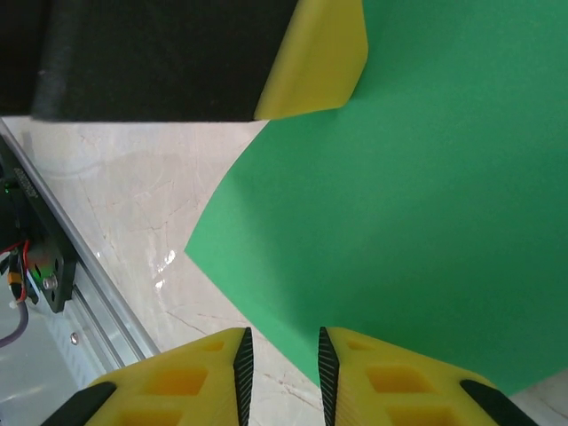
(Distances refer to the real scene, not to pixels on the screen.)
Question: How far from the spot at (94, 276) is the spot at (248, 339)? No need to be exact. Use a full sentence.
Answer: The spot at (94, 276) lies at a distance from the spot at (248, 339) of about 21 centimetres.

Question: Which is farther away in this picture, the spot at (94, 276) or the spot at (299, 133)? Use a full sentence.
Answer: Comparing the spot at (299, 133) and the spot at (94, 276), the more distant object is the spot at (94, 276).

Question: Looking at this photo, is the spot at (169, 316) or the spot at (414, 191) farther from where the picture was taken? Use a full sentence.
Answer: For the spot at (169, 316) versus the spot at (414, 191), the deeper object is the spot at (169, 316).

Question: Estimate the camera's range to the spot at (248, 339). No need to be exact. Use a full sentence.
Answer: The spot at (248, 339) appears at a camera distance of 9 centimetres.

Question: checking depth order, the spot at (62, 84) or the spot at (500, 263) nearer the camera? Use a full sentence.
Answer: Looking at the spot at (62, 84) and the spot at (500, 263), the camera sits closer to the spot at (62, 84).

